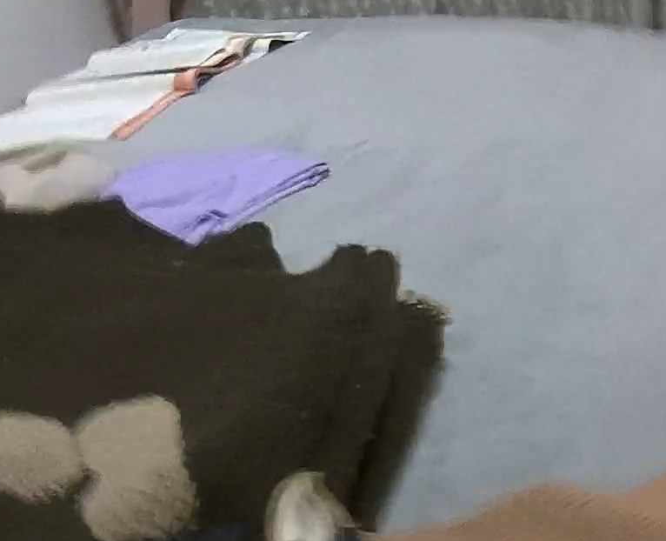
Would you say the spot at pixel (294,61) is behind the spot at pixel (57,457), depth-wise, from the camera's view? Answer yes or no.
yes

Compute the depth of the spot at pixel (197,186) in camera coordinates. Answer in centimetres. Reply in plain English.
The range from the camera to the spot at pixel (197,186) is 45.8 cm.

which is nearer, the spot at pixel (585,258) or the spot at pixel (104,393)
Reply in plain English.
In this photo, of the spot at pixel (585,258) and the spot at pixel (104,393), the one closer to the camera is the spot at pixel (104,393).

